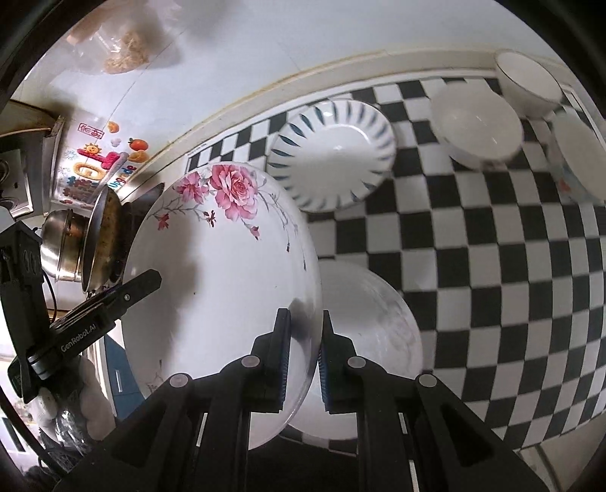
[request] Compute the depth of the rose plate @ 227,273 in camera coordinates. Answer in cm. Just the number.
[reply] 18.0
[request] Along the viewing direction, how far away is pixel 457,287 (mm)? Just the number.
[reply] 195
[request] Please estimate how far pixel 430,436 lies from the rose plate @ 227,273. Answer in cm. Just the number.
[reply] 17.1
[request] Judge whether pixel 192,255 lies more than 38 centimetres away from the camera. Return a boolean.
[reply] false
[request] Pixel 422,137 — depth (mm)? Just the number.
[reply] 227
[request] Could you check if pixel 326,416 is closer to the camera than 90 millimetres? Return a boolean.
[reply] false
